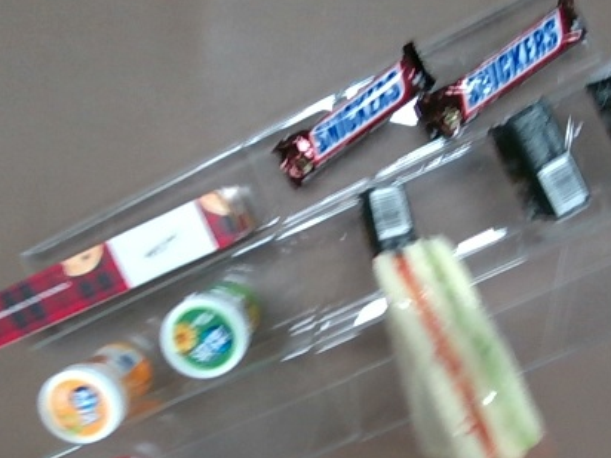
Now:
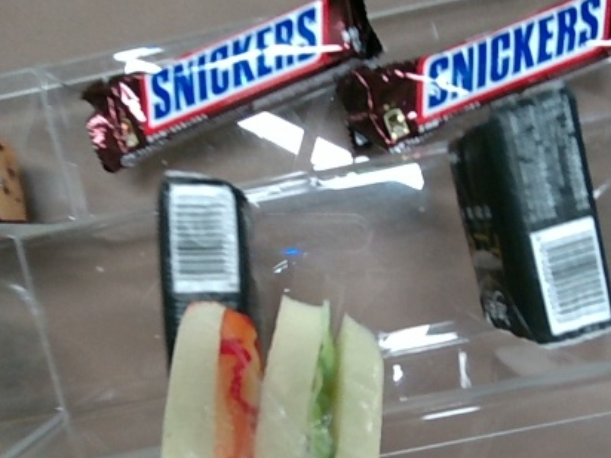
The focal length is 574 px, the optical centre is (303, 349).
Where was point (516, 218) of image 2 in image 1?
[530, 166]
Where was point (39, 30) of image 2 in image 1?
[229, 117]
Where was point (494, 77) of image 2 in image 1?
[503, 81]
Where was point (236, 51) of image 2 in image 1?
[356, 105]
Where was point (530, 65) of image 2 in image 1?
[522, 69]
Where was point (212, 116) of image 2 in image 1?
[348, 143]
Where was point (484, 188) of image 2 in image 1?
[512, 153]
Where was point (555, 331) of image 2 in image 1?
[559, 213]
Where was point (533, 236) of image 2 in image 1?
[539, 172]
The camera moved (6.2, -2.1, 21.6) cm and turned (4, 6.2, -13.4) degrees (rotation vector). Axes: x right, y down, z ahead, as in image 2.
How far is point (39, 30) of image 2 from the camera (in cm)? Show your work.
Match in image 1: (229, 117)
Lens distortion: small
Without the rotation = (229, 117) rotated by (-4, -6.2, 13.4) degrees = (219, 141)
Disparity in x = 219 - 39 = 180 px
Pixels from centre = 219 - 303 = -84 px
Depth = (focal length * move right - pixels from centre * move ahead) / disparity = (574 * 6.2 - (-84) * 21.6) / 180 = (3558.8 - (-1814.4)) / 180 = 5373.2 / 180 = 29.9 cm
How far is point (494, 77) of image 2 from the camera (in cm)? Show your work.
Match in image 1: (503, 81)
Lens distortion: small
Without the rotation = (503, 81) rotated by (-4, -6.2, 13.4) degrees = (480, 179)
Disparity in y = 179 - 77 = 102 px
Pixels from centre = 179 - 349 = -170 px
Depth = (focal length * move down - pixels from centre * move ahead) / disparity = (574 * (-2.1) - (-170) * 21.6) / 102 = (-1205.4 - (-3672)) / 102 = 2466.6 / 102 = 24.2 cm
